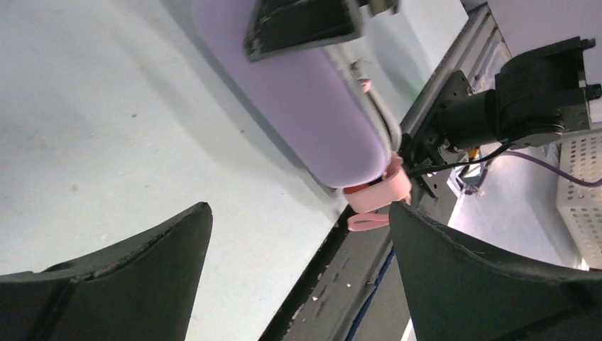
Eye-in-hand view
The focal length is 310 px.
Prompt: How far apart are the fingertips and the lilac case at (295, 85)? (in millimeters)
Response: 97 millimeters

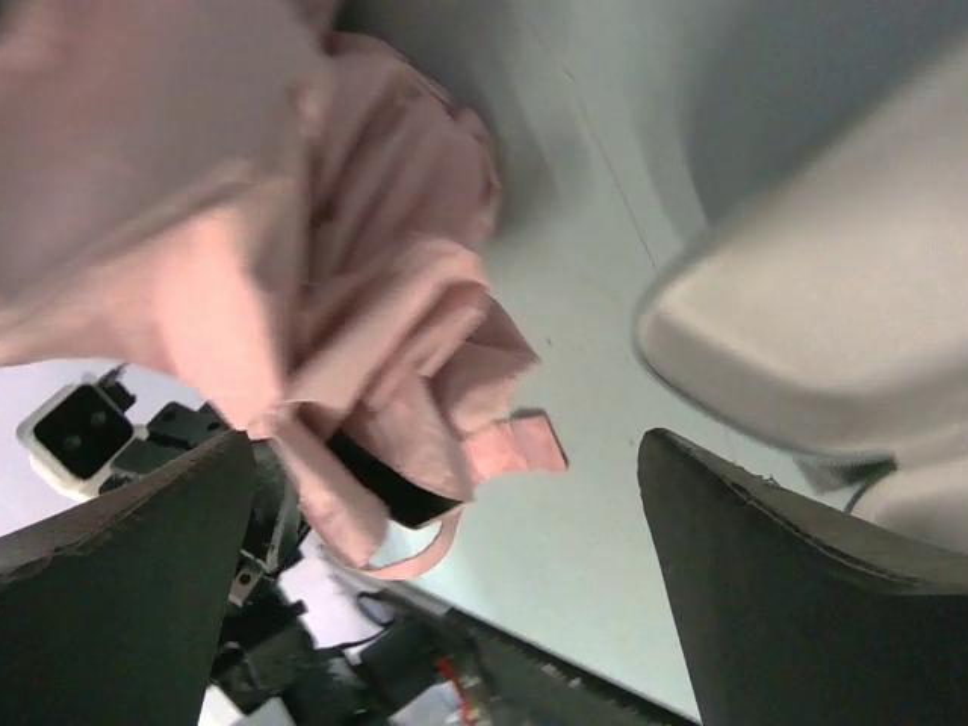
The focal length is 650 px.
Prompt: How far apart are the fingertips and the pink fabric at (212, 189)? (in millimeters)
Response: 84 millimeters

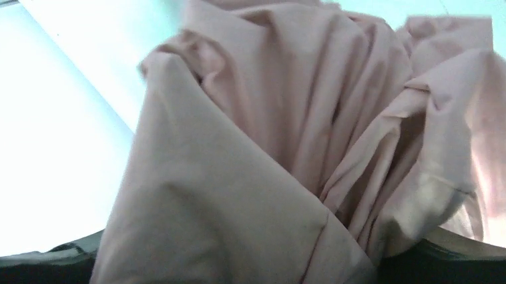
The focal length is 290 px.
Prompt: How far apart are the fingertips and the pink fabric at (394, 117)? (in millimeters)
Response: 80 millimeters

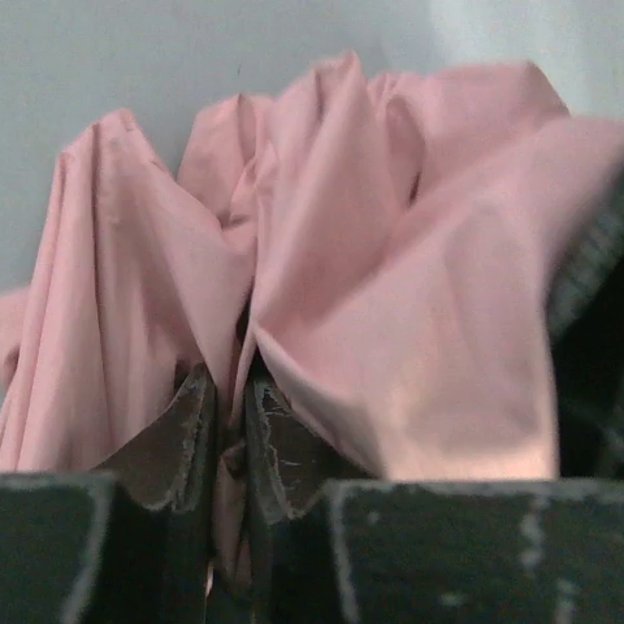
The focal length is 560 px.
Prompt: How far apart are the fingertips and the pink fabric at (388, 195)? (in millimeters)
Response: 63 millimeters

